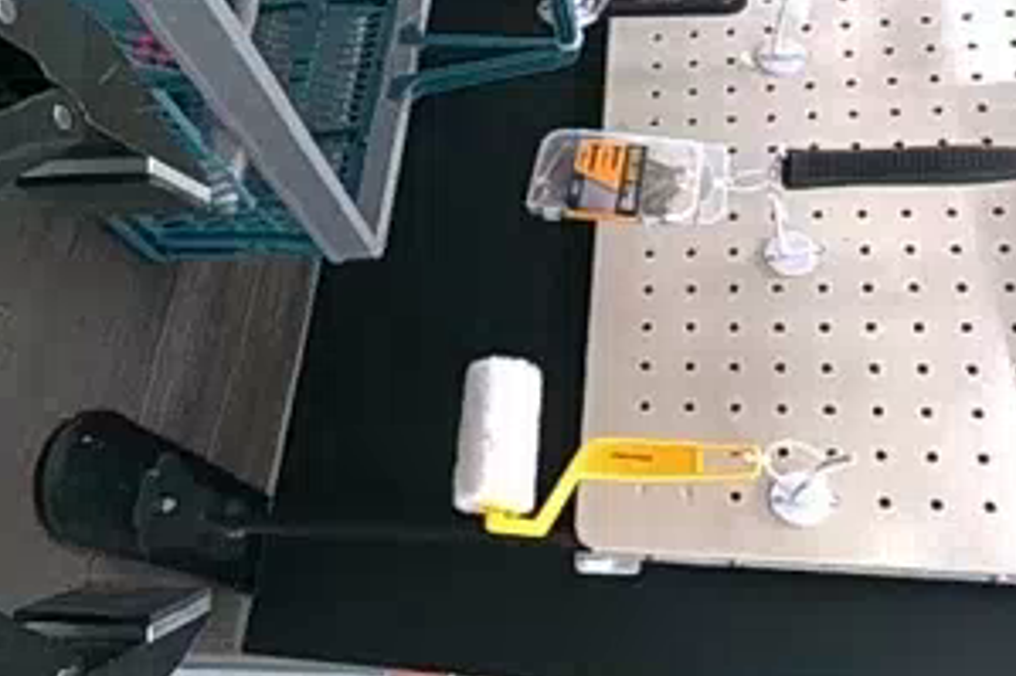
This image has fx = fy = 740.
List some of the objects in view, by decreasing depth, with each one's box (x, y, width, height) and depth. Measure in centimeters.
white pegboard hook: [761, 183, 61, 96], 50.2 cm
clear plastic hardware package: [527, 129, 204, 95], 44.8 cm
white pegboard hook: [768, 442, 85, 85], 44.5 cm
yellow paint roller: [452, 357, 316, 180], 38.4 cm

